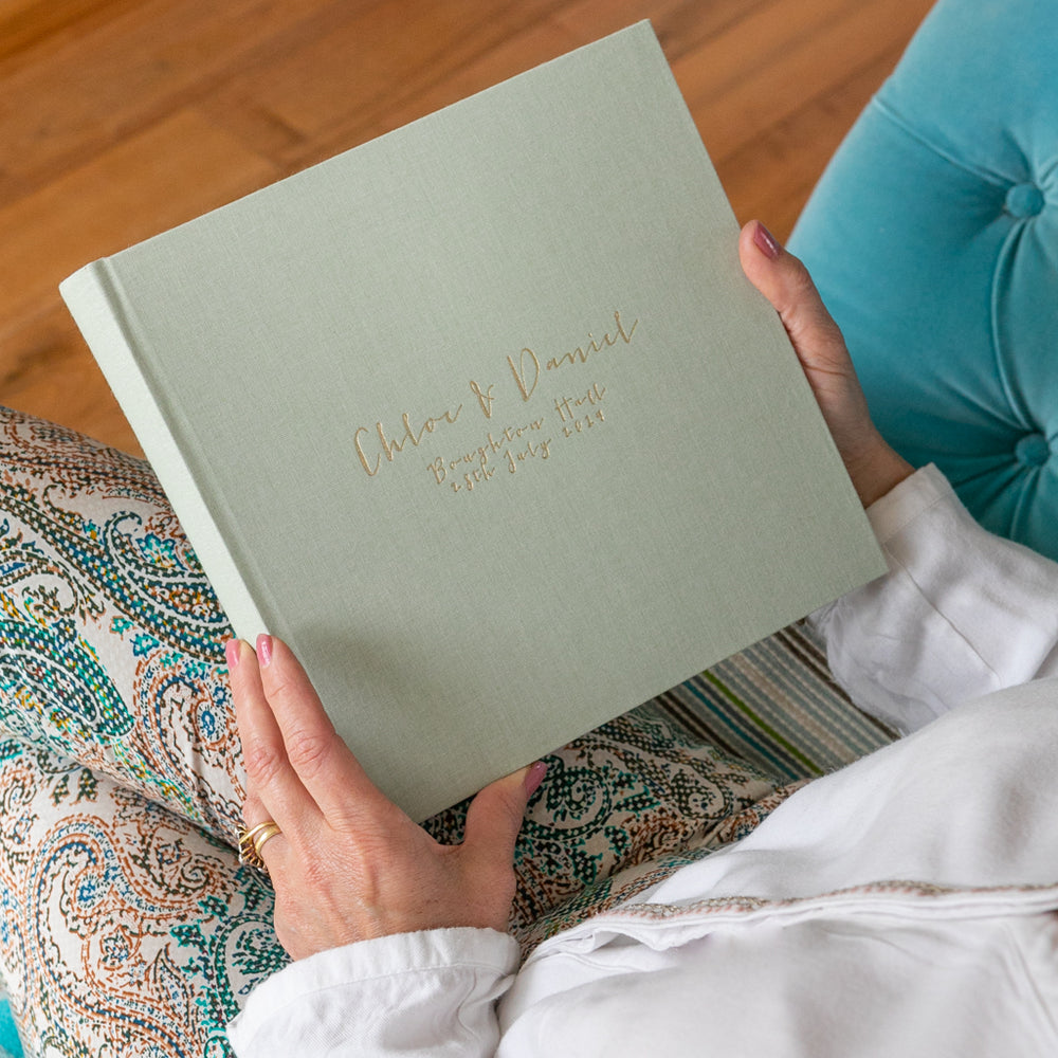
Operator: If I'm looking through this camera, how far away is the sage green book cover near column 487, row 422?
1: 14 inches 2: 27 inches 3: 103 inches 4: 53 inches
Robot: 2
Operator: Tell me the distance between the surface at column 33, row 456 and the sage green book cover near column 487, row 422.
1: 5 inches 2: 3 inches 3: 2 inches 4: 10 inches
Robot: 4
Operator: How far is the surface at column 33, row 456 from where the picture was taken?
1: 77 inches 2: 48 inches 3: 31 inches
Robot: 3
Operator: Tell me the distance between the surface at column 943, row 441 and the surface at column 1021, row 272.
1: 4 inches 2: 7 inches
Robot: 1
Operator: More than 70 inches between the camera and the surface at column 922, row 252?
1: Yes 2: No
Robot: 2
Operator: The surface at column 1021, row 272 — depth?
1: 7 inches 2: 16 inches 3: 34 inches
Robot: 3
